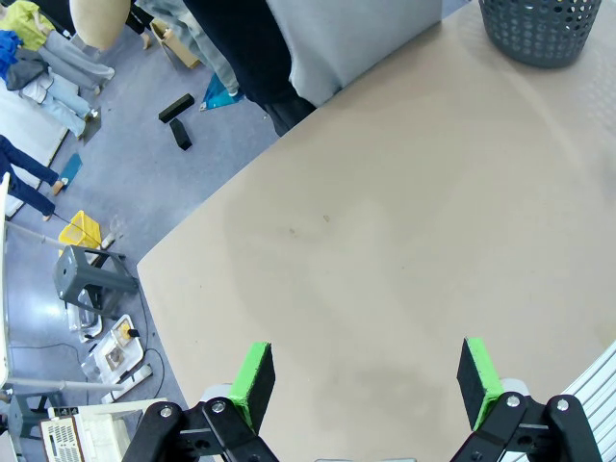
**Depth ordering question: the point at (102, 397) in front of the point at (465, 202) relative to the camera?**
Nope

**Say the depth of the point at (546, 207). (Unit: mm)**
The camera's distance to the point at (546, 207) comes out to 390 mm.

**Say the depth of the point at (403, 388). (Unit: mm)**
The z-distance from the camera to the point at (403, 388) is 402 mm.

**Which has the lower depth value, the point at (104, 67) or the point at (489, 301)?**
From the camera's viewpoint, the closer of the point at (104, 67) and the point at (489, 301) is the point at (489, 301).

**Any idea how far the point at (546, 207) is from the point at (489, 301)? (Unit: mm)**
The point at (489, 301) lies at a distance from the point at (546, 207) of about 152 mm.

